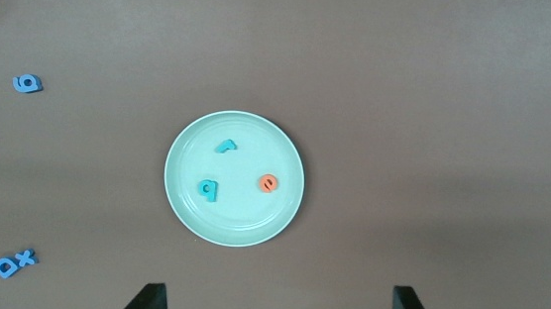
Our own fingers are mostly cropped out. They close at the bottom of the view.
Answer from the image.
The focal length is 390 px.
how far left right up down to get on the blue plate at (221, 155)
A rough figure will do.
Shift it 112 mm to the left and 12 mm up.
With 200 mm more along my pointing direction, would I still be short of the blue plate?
yep
